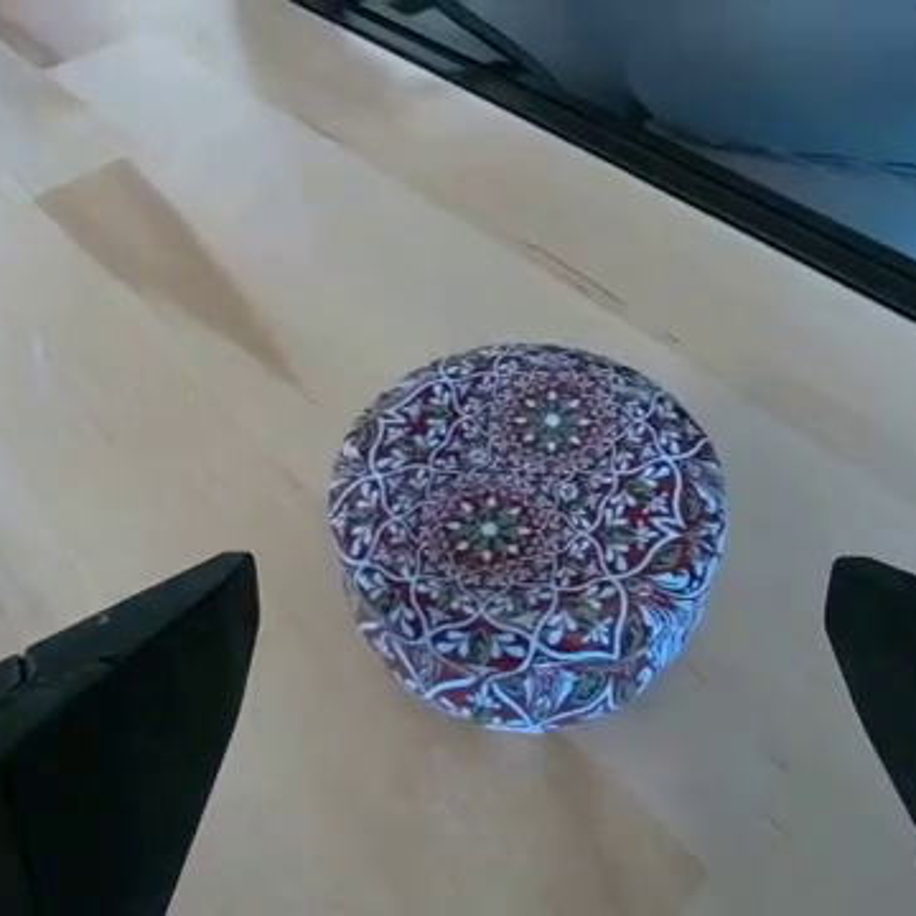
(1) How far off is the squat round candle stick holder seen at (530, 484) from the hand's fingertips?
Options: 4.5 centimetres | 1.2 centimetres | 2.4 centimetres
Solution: 4.5 centimetres
